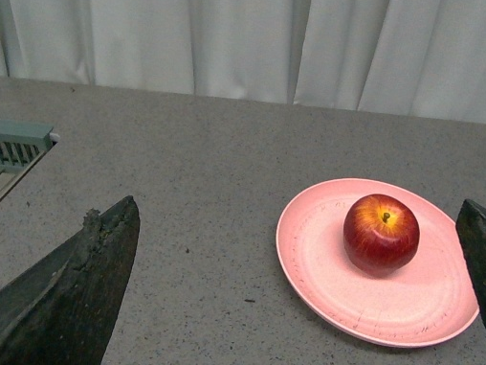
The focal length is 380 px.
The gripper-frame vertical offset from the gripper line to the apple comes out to 8.1 inches down.
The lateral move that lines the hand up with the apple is 4.4 inches right.
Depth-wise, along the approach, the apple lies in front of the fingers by 8.1 inches.
